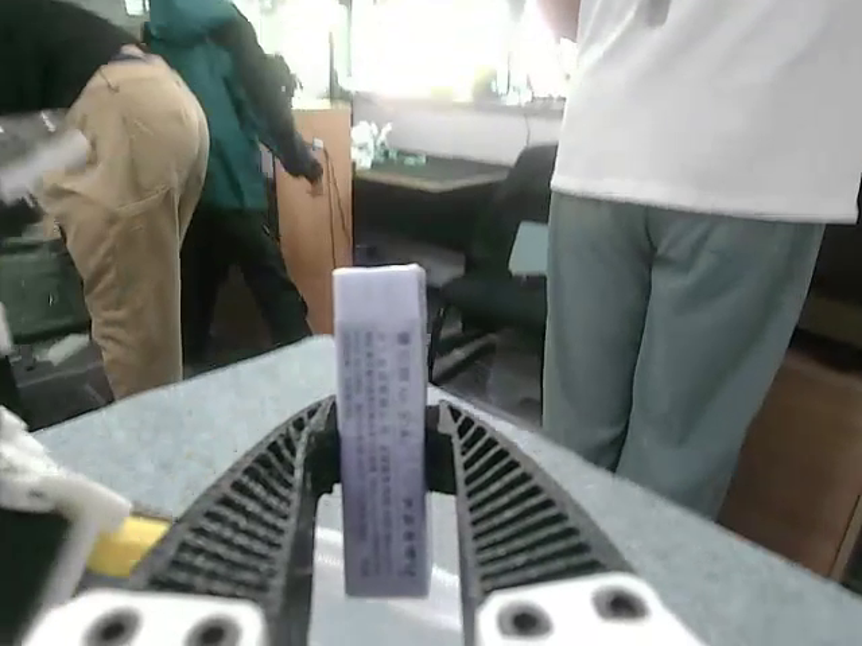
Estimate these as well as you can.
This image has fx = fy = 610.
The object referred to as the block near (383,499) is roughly 7 centimeters long.
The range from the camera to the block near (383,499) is 12 centimeters.
